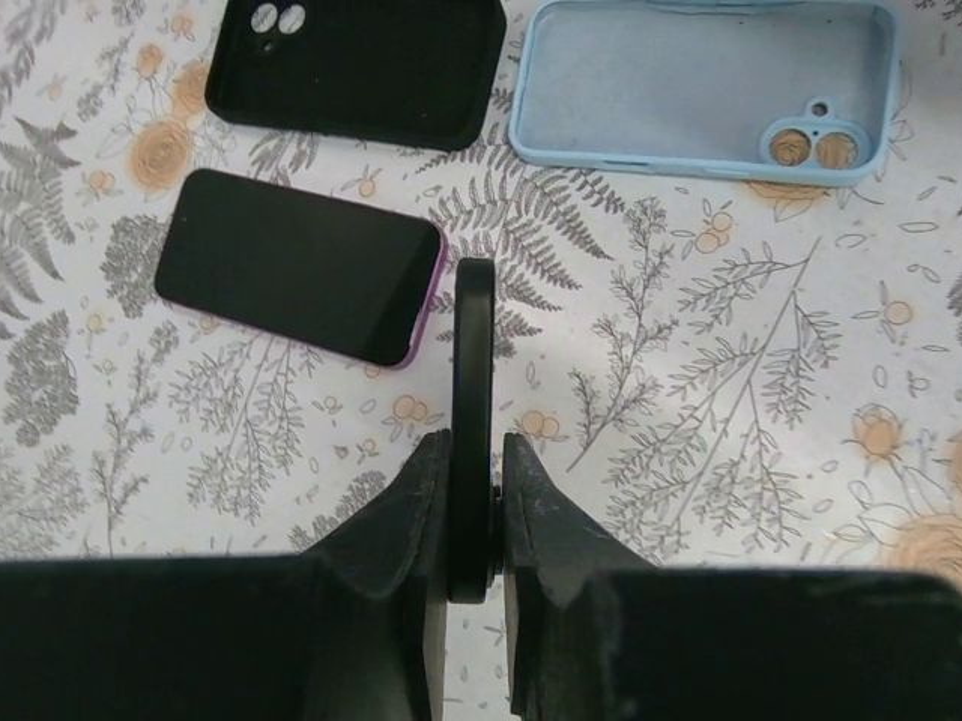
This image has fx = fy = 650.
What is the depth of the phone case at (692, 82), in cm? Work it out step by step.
Real size ~ 15.5 cm
Edge pixels: (521, 71), (896, 97)
Size in the image = sqrt((896 - 521)**2 + (97 - 71)**2) = 376 px
Distance = focal length * real size / size in the image = 650 * 15.5 / 376 = 26.8 cm
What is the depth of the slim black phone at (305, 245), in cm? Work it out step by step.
Real size ~ 6.9 cm
Edge pixels: (279, 333), (321, 196)
Size in the image = sqrt((321 - 279)**2 + (333 - 196)**2) = 143 px
Distance = focal length * real size / size in the image = 650 * 6.9 / 143 = 31.4 cm
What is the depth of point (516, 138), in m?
0.290
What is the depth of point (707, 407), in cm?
26.2
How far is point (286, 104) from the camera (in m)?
0.323
